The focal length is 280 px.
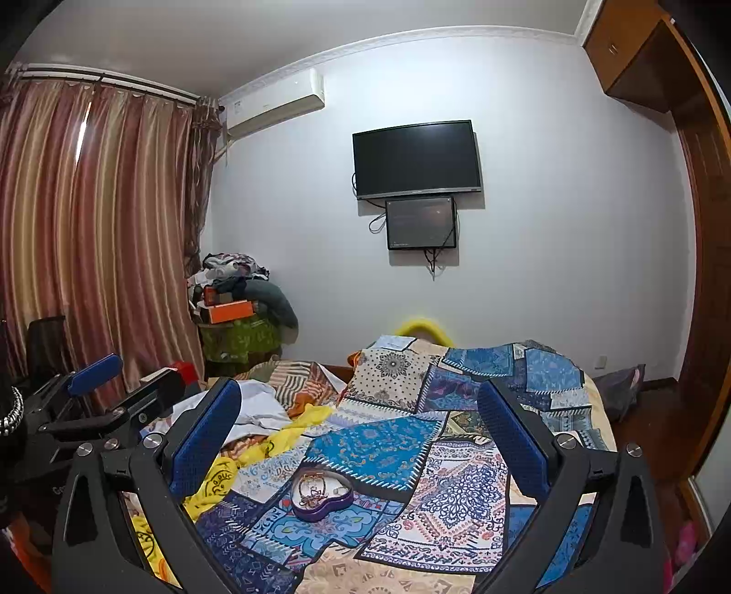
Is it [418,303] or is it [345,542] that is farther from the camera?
[418,303]

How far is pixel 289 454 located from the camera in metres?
0.492

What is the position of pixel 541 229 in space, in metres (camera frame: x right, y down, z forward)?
(1.047, -0.412, 1.310)

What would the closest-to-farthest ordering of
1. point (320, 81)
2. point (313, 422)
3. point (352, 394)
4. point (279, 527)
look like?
point (279, 527), point (313, 422), point (352, 394), point (320, 81)

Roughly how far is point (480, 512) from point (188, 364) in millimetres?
1340

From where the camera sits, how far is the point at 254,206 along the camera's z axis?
196.9cm

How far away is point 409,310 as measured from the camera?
1697 mm

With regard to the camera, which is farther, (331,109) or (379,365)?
(331,109)

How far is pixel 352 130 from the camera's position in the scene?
5.234 ft

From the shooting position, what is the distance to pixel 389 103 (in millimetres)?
1471

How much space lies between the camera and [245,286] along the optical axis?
1699mm

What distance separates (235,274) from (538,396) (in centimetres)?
176.5

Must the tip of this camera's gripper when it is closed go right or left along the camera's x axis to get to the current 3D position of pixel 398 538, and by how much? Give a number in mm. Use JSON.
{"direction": "right", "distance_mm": 52}

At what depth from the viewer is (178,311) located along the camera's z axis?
1662 mm

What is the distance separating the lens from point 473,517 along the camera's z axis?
0.271 m

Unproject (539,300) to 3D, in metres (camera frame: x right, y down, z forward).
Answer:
(1.063, -0.010, 1.389)

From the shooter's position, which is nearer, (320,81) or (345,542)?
(345,542)

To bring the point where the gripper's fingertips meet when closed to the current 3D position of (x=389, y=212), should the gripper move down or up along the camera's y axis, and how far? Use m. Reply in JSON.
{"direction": "up", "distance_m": 0.549}

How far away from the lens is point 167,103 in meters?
1.514

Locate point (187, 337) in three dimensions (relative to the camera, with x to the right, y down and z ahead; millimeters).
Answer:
(-1157, 239, 1683)

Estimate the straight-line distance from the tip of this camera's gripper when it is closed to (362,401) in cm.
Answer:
71.3

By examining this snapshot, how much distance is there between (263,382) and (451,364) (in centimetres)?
84.3

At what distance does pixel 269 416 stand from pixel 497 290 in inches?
52.59

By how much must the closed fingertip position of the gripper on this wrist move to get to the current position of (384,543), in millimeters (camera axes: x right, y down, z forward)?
(33, 259, 121)

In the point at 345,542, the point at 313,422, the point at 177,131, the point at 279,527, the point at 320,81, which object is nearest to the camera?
the point at 345,542

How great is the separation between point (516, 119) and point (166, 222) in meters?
2.406

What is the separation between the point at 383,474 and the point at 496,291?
134.0 centimetres
